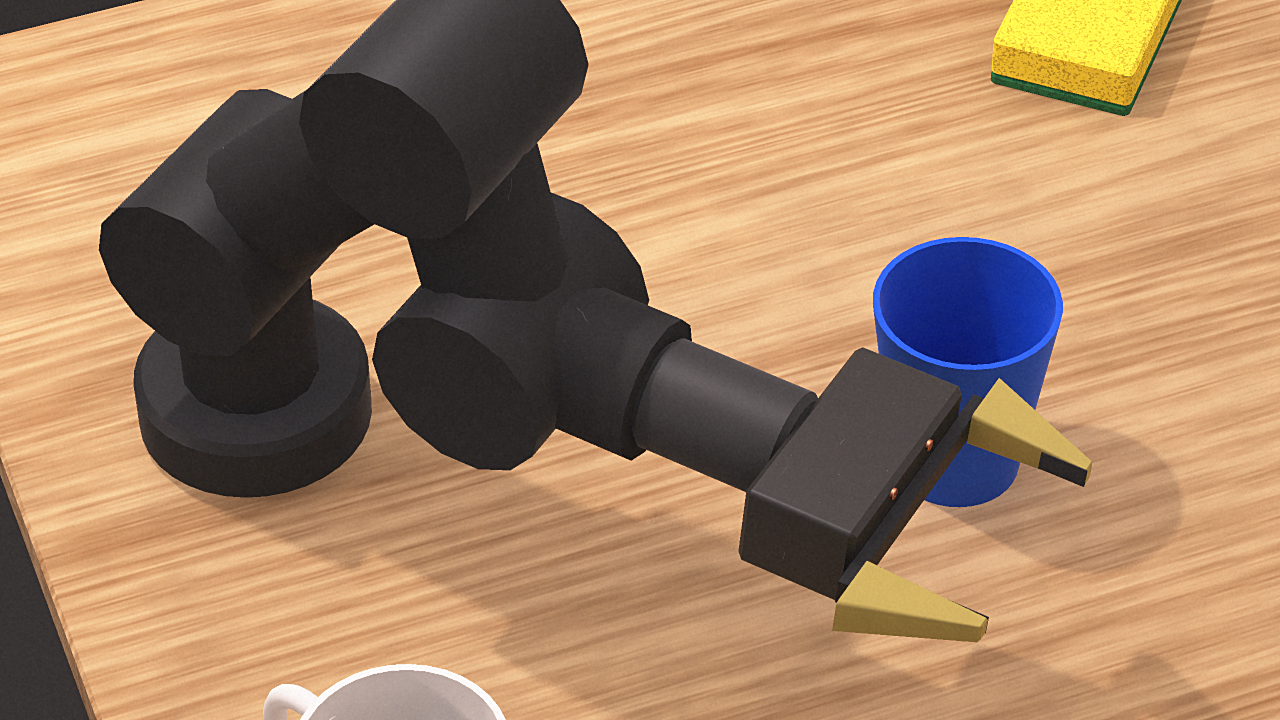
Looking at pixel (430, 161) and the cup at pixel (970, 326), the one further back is the cup at pixel (970, 326).
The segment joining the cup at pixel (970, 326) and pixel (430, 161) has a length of 0.33 meters.
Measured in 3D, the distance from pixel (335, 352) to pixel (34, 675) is 0.99 meters.
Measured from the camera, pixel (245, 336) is 1.62 meters away.
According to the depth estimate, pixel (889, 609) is 1.46 meters from the camera.
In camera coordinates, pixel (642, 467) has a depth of 1.71 meters.
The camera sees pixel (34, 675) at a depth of 2.63 meters.
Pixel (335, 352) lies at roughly 1.72 meters from the camera.
